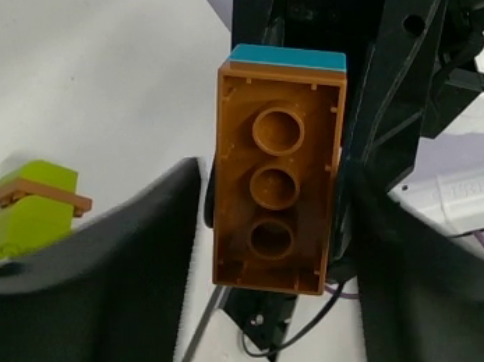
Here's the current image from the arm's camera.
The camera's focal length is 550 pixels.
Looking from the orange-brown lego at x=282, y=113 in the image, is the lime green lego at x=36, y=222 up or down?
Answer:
Down.
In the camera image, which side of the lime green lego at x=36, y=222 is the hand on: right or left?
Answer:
Right.
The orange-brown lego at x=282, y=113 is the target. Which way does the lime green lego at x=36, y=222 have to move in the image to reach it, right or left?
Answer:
Right.
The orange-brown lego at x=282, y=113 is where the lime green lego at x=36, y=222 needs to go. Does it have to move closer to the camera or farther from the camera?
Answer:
Closer.
